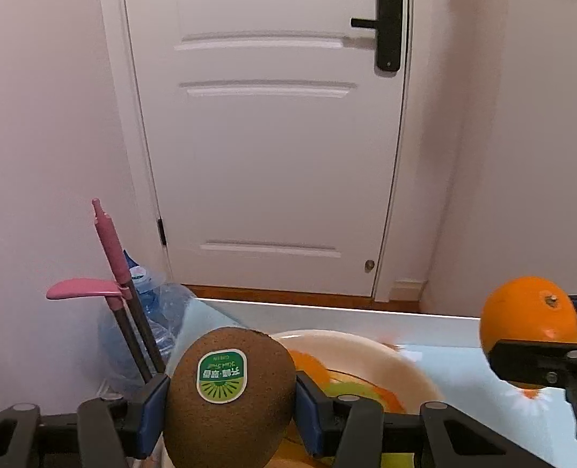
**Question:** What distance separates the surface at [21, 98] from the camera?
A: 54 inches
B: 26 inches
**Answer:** B

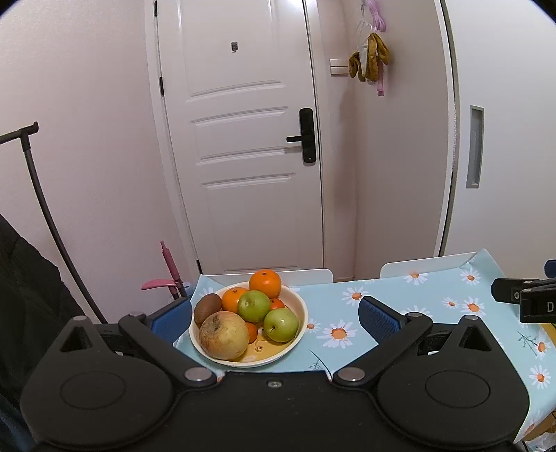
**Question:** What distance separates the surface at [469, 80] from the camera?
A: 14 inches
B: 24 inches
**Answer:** A

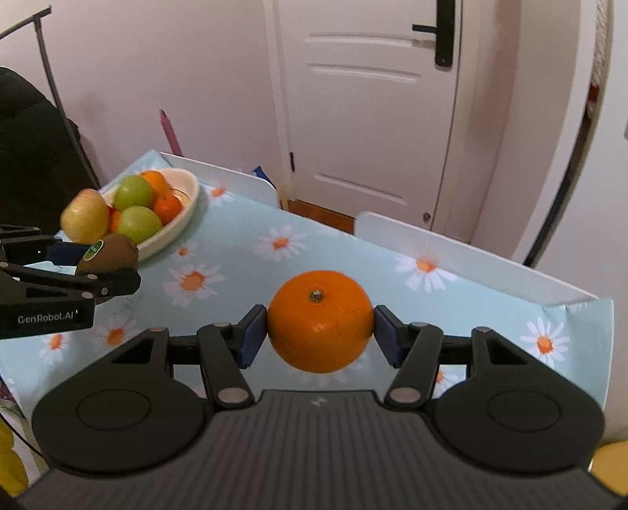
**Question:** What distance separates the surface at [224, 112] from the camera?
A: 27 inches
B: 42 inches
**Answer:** B

